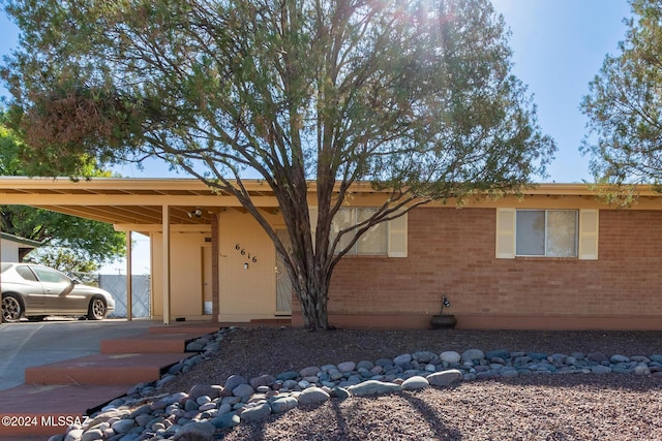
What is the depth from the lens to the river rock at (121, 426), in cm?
502.0
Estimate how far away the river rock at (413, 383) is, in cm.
542.2
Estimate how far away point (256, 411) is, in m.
4.750
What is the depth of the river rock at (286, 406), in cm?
487.9
